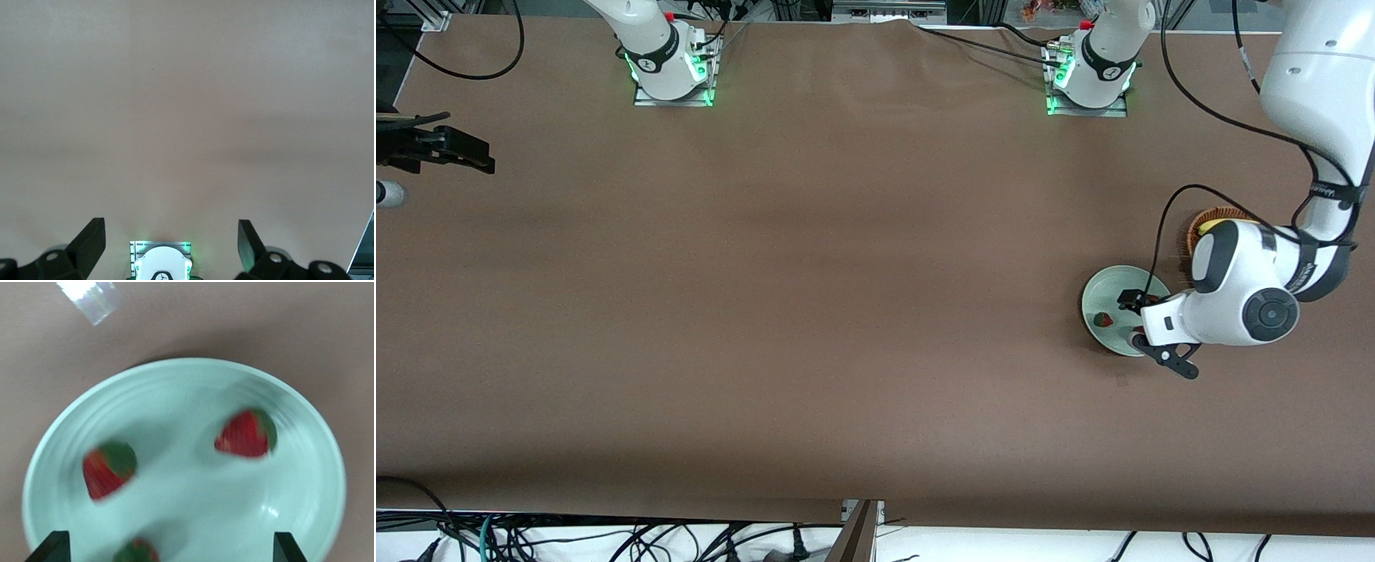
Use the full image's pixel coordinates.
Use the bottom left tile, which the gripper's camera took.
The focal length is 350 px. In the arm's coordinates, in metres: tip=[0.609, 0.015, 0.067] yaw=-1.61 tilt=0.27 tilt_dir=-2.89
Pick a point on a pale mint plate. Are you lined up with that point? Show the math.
Pale mint plate: pixel (318, 459)
Spot straight below the gripper: (170, 468)
Offset right in the image ≈ 0.096 m
Offset up in the image ≈ 0.007 m
Image right, in the arm's axes = (cos(yaw), sin(yaw)) = (cos(-1.61), sin(-1.61)) = (-0.039, -0.999)
Image up, in the arm's axes = (-sin(yaw), cos(yaw)) = (0.999, -0.039)
Move = offset right × image right + offset up × image up = 0.096 × (-0.039, -0.999) + 0.007 × (0.999, -0.039) = (0.003, -0.096) m
New position = tip + move = (0.609, 0.015) + (0.003, -0.096) = (0.612, -0.081) m
Distance to move = √(0.003² + (-0.096)²) = 0.096 m
Lined up (within 0.02 m)? 0.096 ≥ 0.02, so no
